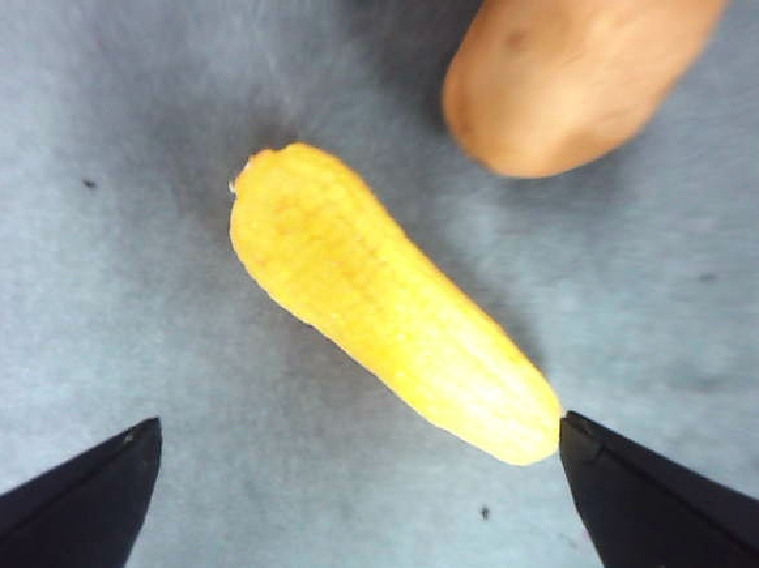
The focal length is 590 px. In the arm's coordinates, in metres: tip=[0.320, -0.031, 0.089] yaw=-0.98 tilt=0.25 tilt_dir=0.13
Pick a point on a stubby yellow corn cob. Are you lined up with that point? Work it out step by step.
Stubby yellow corn cob: pixel (386, 299)
Spot straight below the gripper: (337, 361)
Gap right in the image: about 0.011 m
Gap up in the image: about 0.026 m
Image right, in the arm's axes = (cos(yaw), sin(yaw)) = (cos(-0.98), sin(-0.98)) = (0.557, -0.830)
Image up, in the arm's axes = (-sin(yaw), cos(yaw)) = (0.830, 0.557)
Move = gap right * image right + gap up * image up = 0.011 * (0.557, -0.830) + 0.026 * (0.830, 0.557) = (0.028, 0.005) m
Goal = tip + move = (0.320, -0.031) + (0.028, 0.005) = (0.348, -0.026) m
Length of the move = sqrt(0.028^2 + 0.005^2) = 0.028 m
Lined up (within 0.02 m)? 0.028 >= 0.02, so no
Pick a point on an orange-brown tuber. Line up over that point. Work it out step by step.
Orange-brown tuber: pixel (568, 77)
Spot straight below the gripper: (337, 361)
Gap right in the image: about 0.058 m
Gap up in the image: about 0.084 m
Image right, in the arm's axes = (cos(yaw), sin(yaw)) = (cos(-0.98), sin(-0.98)) = (0.557, -0.830)
Image up, in the arm's axes = (-sin(yaw), cos(yaw)) = (0.830, 0.557)
Move = gap right * image right + gap up * image up = 0.058 * (0.557, -0.830) + 0.084 * (0.830, 0.557) = (0.102, -0.001) m
Goal = tip + move = (0.320, -0.031) + (0.102, -0.001) = (0.422, -0.032) m
Length of the move = sqrt(0.102^2 + (-0.001)^2) = 0.102 m
Lined up already (within 0.02 m)? 0.102 >= 0.02, so no
